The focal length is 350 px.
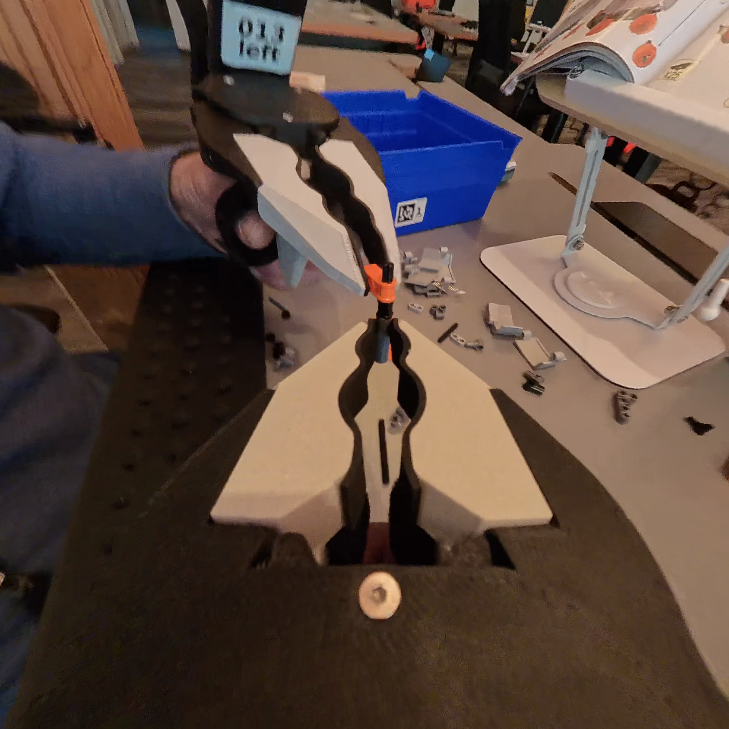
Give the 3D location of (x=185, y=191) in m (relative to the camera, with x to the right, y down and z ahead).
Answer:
(-0.127, -0.125, 0.255)

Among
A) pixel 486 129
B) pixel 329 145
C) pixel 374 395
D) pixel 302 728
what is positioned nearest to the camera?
pixel 302 728

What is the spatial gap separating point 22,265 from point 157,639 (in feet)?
1.360

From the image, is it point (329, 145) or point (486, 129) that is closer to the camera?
point (329, 145)

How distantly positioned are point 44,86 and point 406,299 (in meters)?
0.542

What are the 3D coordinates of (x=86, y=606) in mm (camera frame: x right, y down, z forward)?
(-123, 107, 166)

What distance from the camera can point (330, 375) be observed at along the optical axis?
100mm

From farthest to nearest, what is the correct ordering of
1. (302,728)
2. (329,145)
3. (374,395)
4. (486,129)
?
(486,129), (374,395), (329,145), (302,728)

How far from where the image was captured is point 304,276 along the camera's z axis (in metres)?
0.301

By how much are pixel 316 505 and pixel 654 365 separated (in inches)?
14.31

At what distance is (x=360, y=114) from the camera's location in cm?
48.6

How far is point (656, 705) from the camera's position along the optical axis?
39 millimetres

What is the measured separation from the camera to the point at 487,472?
7.1cm

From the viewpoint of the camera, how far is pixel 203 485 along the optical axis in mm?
71

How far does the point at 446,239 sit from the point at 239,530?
0.433m

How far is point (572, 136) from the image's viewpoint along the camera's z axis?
2.334m

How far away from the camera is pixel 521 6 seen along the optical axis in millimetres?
3537

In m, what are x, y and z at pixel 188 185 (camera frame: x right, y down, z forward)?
(-0.122, -0.126, 0.248)

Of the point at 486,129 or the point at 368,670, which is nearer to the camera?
the point at 368,670

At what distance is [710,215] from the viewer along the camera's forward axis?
224.4cm

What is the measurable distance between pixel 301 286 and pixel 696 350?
393 millimetres

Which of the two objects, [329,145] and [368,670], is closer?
[368,670]

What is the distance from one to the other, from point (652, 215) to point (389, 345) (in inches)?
24.71
